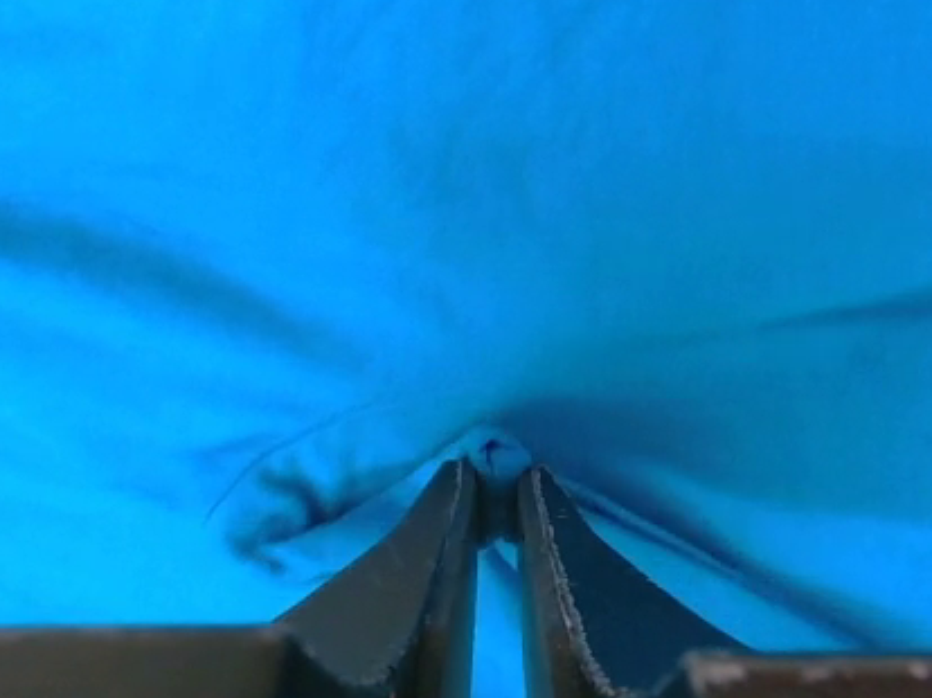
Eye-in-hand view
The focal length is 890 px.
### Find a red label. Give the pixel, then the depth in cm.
not in view

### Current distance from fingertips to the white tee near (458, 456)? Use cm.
no white tee in this image

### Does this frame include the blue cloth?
yes

